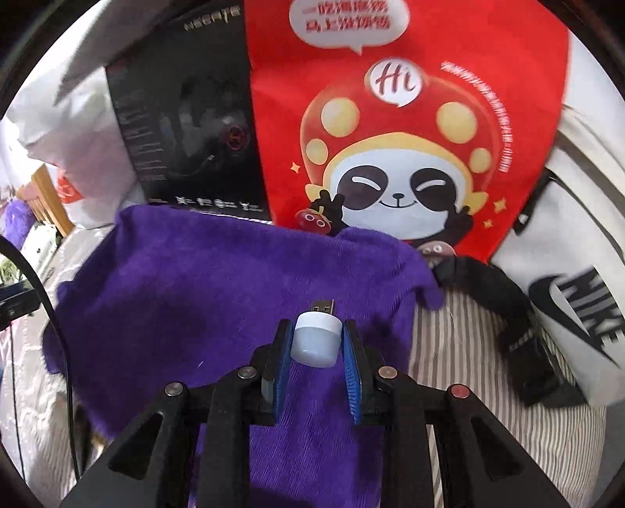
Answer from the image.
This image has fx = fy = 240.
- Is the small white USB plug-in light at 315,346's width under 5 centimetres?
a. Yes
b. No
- a. Yes
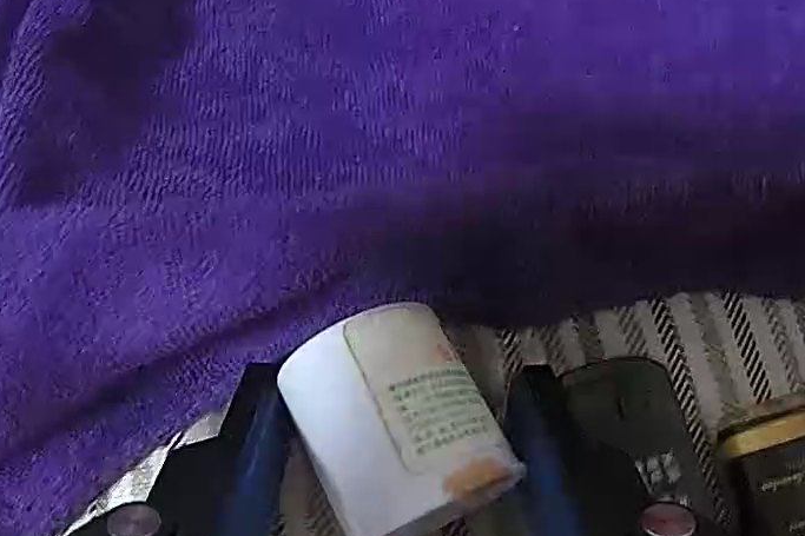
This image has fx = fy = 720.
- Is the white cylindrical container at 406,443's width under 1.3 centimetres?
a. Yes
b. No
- b. No
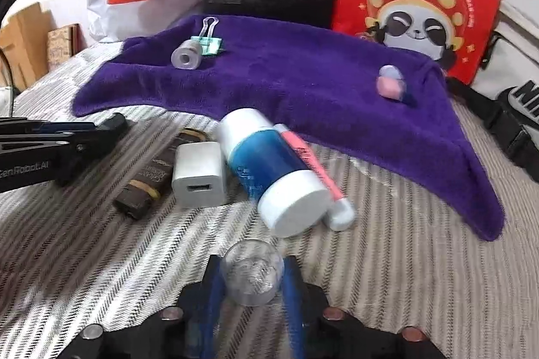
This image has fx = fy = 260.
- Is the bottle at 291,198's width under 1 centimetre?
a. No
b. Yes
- a. No
